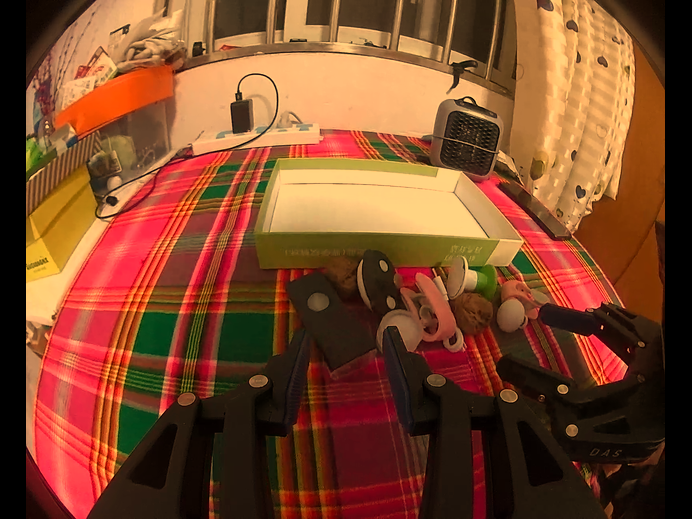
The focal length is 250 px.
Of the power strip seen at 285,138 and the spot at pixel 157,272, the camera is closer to the spot at pixel 157,272.
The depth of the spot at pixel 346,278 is 16 cm.
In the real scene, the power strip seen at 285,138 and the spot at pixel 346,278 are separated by 36 cm, point to point.
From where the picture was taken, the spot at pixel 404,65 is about 41 cm away.
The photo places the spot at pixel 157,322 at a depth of 14 cm.
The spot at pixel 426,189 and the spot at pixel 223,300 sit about 28 cm from each other.
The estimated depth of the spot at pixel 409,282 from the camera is 19 cm.
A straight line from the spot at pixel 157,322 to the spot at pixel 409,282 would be 20 cm long.
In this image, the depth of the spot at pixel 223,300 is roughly 16 cm.
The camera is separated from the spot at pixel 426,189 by 31 cm.
